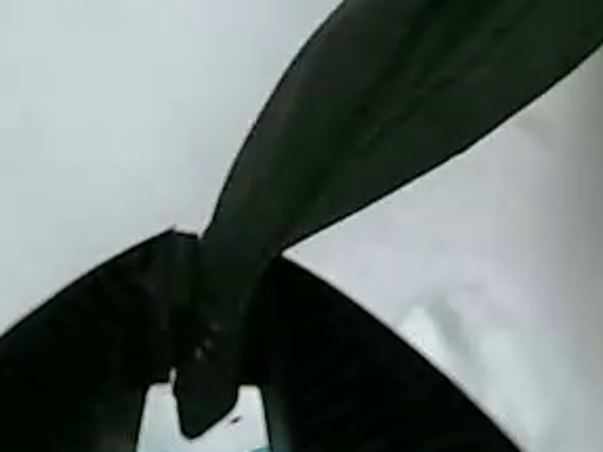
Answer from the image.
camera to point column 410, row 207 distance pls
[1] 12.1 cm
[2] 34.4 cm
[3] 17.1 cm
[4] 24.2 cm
[2]
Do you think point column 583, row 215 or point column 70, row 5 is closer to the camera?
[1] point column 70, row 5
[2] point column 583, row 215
[2]
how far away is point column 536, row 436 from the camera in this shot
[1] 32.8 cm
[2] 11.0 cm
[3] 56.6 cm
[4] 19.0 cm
[1]
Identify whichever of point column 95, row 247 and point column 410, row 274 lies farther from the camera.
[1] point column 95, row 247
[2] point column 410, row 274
[1]
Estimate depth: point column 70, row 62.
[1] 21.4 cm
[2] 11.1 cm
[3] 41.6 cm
[3]
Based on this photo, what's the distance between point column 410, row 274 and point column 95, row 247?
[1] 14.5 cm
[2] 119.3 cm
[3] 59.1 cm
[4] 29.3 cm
[1]
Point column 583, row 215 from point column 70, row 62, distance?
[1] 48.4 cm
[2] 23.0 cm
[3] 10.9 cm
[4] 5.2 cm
[2]
